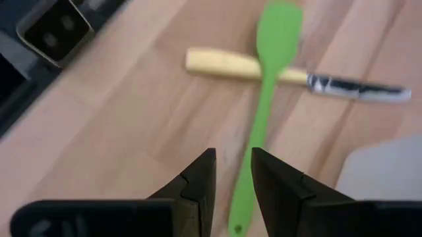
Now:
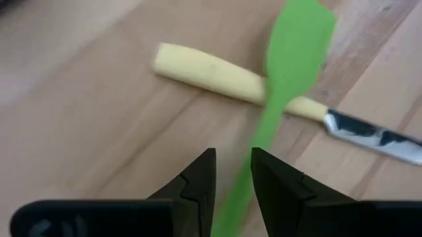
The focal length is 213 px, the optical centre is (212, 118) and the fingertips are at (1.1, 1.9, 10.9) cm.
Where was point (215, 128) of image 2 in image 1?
[231, 103]
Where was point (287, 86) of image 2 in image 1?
[277, 65]
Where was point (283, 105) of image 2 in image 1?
[275, 78]
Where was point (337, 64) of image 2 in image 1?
[310, 41]
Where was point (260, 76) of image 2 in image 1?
[256, 59]
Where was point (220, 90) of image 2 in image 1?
[231, 75]
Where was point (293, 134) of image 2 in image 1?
[285, 96]
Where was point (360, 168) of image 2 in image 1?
[337, 112]
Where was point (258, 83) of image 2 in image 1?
[256, 65]
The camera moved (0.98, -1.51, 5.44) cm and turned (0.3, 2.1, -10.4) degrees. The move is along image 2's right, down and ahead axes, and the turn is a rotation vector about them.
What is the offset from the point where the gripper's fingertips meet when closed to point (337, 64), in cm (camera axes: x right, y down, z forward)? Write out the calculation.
Same point in image 1: (310, 41)
Lens distortion: small
Without the rotation = (310, 41) rotated by (-0.3, -2.1, 10.4) degrees = (312, 61)
Parallax in x = 312 - 337 = -25 px
Pixels from centre = 312 - 212 = 100 px
Depth = (focal length × move right - pixels from centre × move ahead) / parallax = (213 × 0.98 - 100 × 5.44) / (-25) = (208.74 - 544) / (-25) = -335.26 / (-25) = 13.4 cm
Right of the camera = (x - centre x) × depth / focal length = (337 - 212) × 13.4 / 213 = 7.9 cm
Down from the camera = (y - centre y) × depth / focal length = (64 - 118) × 13.4 / 213 = -3.4 cm
Offset = (right, down, depth) - fingertips = (7.9, -3.4, 13.4) - (1.1, 1.9, 10.9) = (6.8, -5.3, 2.5) cm
Between the fingers? no
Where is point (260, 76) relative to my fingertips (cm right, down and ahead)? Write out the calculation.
Same point in image 1: (256, 59)
Lens distortion: small
Without the rotation = (256, 59) rotated by (-0.3, -2.1, 10.4) degrees = (258, 69)
Parallax in y = 69 - 76 = -7 px, too small to triangulate
Estimated depth ≈ 11.2 cm
Right of the camera = (x - centre x) × depth / focal length = (260 - 212) × 11.2 / 213 = 2.5 cm
Down from the camera = (y - centre y) × depth / focal length = (76 - 118) × 11.2 / 213 = -2.2 cm
Offset = (right, down, depth) - fingertips = (2.5, -2.2, 11.2) - (1.1, 1.9, 10.9) = (1.4, -4.1, 0.3) cm
Between the fingers? no
